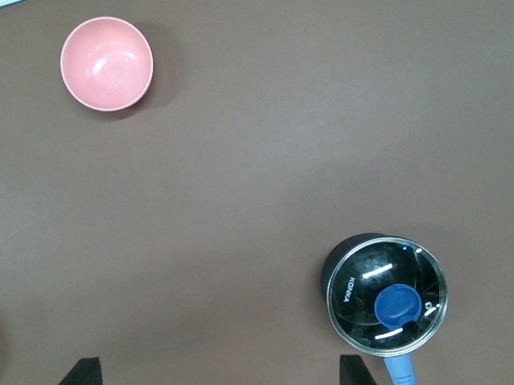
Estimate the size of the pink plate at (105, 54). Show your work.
Physical size ≈ 13.8 cm
Edge pixels: (106, 17), (106, 110)
Size in pixels = 110 - 17 = 93 px
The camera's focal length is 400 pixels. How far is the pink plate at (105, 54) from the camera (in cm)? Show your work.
Distance from the camera = focal length · physical size / size in pixels = 400 · 13.8 / 93 = 59.4 cm
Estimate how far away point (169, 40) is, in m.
0.633
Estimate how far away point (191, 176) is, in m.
0.648
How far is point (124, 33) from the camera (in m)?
0.612
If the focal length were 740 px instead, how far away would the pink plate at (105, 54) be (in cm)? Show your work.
Distance from the camera = focal length · physical size / size in pixels = 740 · 13.8 / 93 = 109.8 cm
